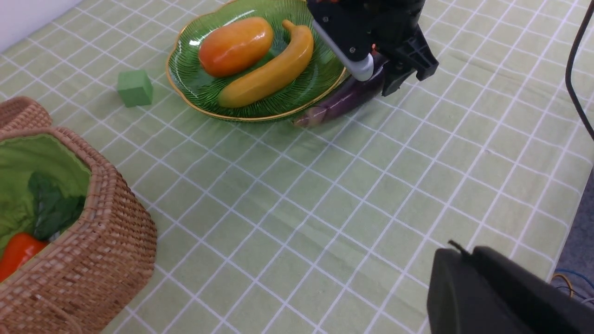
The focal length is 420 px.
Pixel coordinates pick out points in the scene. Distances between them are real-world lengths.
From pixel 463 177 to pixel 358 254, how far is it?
0.163 metres

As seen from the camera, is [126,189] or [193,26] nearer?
[126,189]

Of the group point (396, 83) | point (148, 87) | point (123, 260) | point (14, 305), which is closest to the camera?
point (14, 305)

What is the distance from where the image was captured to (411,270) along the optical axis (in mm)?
430

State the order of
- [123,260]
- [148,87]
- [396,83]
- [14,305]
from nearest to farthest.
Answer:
[14,305] < [123,260] < [396,83] < [148,87]

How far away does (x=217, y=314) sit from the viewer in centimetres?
41.1

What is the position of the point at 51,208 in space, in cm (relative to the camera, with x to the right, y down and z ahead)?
(-25.6, 3.8, 43.3)

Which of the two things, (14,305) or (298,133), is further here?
(298,133)

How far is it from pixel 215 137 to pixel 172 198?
103 millimetres

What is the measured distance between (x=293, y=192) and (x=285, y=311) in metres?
0.140

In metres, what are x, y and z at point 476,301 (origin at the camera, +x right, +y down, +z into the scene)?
(0.037, 0.028, 0.089)

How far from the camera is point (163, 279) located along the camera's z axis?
1.427 feet

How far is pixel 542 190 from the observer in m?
0.477

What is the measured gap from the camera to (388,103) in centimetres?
57.1

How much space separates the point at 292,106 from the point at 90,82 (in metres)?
0.324

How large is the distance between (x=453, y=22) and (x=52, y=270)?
2.087ft

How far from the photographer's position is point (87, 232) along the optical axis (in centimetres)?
33.6

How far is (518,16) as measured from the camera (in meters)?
0.667

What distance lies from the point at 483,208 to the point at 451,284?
413 millimetres

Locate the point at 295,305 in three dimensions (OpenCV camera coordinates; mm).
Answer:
(-5, 131, 413)

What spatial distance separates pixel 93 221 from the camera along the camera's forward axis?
340 millimetres

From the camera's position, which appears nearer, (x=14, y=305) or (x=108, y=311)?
(x=14, y=305)

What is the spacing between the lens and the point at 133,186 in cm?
51.0
